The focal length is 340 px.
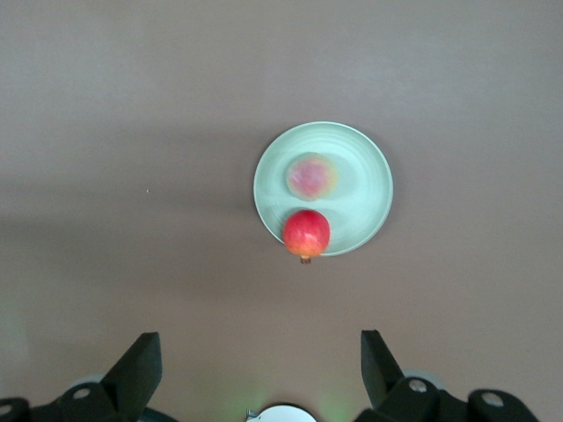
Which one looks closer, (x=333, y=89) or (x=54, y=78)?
(x=333, y=89)

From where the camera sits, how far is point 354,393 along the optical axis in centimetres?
69.9

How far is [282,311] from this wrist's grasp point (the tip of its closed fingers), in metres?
0.52

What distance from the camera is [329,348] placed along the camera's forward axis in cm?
67.4

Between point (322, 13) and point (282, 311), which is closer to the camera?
point (322, 13)

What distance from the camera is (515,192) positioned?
1.771 feet

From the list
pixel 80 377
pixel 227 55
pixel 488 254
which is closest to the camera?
pixel 227 55

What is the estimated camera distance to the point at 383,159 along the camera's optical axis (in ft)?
1.76

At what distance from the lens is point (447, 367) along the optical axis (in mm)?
653

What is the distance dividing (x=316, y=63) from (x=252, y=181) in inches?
8.53

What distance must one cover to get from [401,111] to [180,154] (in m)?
0.37

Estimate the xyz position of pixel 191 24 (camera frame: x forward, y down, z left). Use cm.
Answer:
(52.8, -29.5, 14.5)

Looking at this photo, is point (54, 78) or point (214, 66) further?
point (54, 78)

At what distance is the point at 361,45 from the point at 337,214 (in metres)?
0.27

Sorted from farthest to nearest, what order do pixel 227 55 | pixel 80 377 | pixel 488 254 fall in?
1. pixel 80 377
2. pixel 488 254
3. pixel 227 55

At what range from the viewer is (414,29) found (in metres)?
0.49

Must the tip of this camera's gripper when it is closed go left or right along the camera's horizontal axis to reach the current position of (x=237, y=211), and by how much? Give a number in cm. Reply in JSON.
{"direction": "left", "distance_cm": 7.2}

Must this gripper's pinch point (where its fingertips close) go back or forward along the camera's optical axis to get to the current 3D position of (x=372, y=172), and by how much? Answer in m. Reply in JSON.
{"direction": "forward", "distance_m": 0.391}

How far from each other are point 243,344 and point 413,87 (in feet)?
1.87

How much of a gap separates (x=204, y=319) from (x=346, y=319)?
0.931 ft

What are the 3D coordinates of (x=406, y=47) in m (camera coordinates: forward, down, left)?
(0.500, -0.244, -0.182)

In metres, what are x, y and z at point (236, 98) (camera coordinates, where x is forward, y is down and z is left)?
(0.554, -0.185, 0.078)

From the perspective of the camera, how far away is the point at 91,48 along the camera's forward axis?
559mm

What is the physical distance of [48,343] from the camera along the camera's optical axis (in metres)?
0.77

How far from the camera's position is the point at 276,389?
0.72m

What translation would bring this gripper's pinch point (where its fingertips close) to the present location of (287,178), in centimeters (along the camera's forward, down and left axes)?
(37.2, -11.4, -1.6)

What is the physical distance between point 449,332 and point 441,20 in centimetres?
52.7
